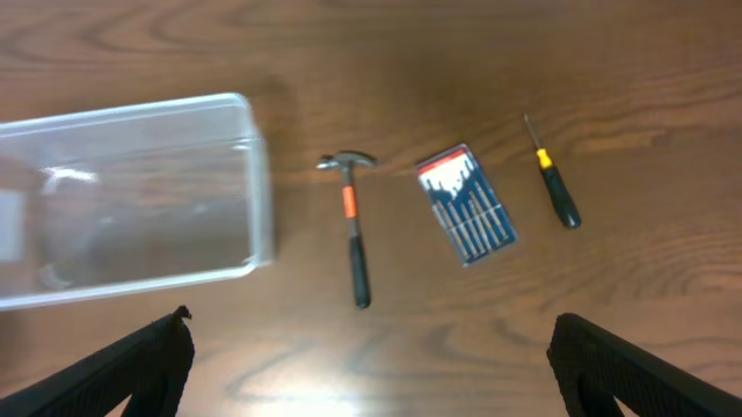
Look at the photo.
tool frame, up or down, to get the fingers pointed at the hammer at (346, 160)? down
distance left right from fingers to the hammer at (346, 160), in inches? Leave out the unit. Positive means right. -1.1
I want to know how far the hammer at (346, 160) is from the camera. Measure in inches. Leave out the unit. 18.2
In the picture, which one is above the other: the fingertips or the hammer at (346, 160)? the hammer at (346, 160)
